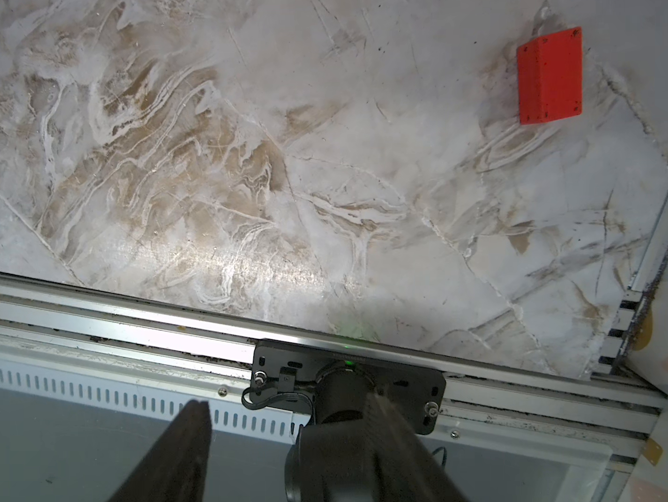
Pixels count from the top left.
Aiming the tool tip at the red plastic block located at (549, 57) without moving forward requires 19.1cm to the right and 9.3cm up.
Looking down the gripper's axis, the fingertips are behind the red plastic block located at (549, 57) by 20.2cm.
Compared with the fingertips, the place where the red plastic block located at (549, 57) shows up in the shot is higher.
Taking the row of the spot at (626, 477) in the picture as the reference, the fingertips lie above it.
